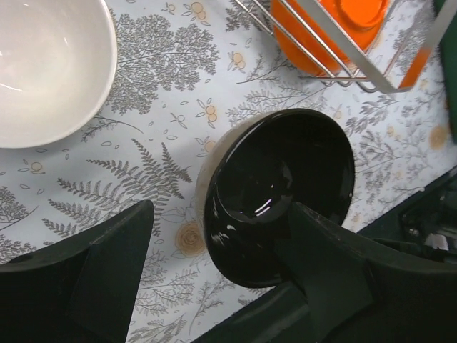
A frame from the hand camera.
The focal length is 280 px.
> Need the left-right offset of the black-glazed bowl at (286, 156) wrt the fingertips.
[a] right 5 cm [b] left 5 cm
a
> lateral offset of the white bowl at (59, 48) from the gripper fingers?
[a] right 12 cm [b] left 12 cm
b
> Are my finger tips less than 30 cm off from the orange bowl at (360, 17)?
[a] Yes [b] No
a
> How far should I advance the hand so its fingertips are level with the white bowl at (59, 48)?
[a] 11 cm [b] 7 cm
a
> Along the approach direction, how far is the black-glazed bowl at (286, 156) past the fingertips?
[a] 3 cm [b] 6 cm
b
